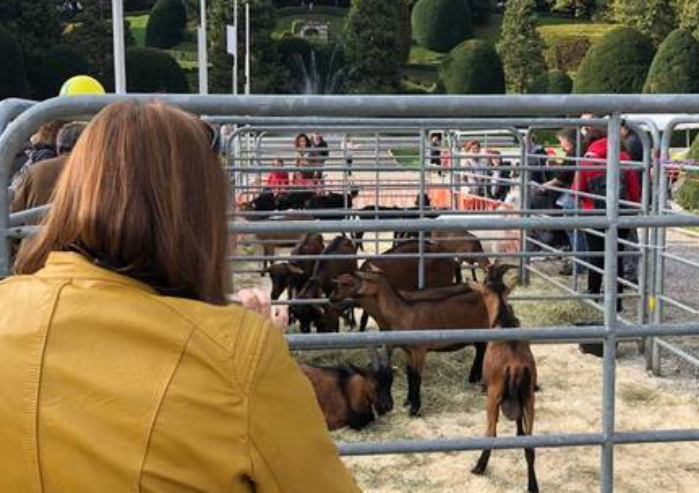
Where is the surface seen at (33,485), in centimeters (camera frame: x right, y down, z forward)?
(-44, 33, 112)

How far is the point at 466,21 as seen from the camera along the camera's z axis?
186 feet

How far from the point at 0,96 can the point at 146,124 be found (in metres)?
37.1

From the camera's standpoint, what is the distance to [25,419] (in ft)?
3.63

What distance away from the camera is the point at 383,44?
47.6 metres

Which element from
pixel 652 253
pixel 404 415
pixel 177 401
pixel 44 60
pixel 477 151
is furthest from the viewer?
pixel 44 60

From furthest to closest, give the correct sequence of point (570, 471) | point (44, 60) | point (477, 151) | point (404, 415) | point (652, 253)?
point (44, 60) → point (477, 151) → point (652, 253) → point (404, 415) → point (570, 471)

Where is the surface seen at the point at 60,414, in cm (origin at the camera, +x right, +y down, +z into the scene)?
(-39, 23, 110)

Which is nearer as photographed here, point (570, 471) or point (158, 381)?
point (158, 381)

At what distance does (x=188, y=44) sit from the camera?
198 feet

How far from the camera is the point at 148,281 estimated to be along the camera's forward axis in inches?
46.7

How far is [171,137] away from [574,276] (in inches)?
291

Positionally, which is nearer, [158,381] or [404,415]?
[158,381]

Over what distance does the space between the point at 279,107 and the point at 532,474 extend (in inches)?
96.3

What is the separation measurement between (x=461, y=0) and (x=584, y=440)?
5766 cm

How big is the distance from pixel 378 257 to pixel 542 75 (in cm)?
3998

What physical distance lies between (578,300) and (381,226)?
6.21 m

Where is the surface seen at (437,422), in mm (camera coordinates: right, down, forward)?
(532, 1069, 4982)

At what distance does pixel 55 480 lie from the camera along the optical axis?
3.65ft

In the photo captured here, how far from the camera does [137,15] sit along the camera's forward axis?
7122 cm

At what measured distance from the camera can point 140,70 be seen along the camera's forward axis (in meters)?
39.3

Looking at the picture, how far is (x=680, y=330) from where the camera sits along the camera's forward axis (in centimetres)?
246

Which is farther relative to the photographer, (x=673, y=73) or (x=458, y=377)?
(x=673, y=73)
